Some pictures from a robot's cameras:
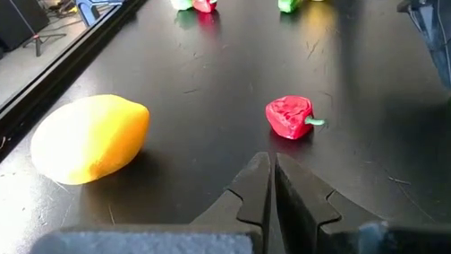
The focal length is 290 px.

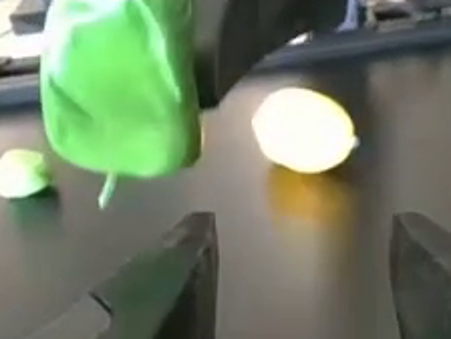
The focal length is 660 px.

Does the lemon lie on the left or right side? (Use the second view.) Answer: Right
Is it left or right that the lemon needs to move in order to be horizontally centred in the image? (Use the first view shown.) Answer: Right
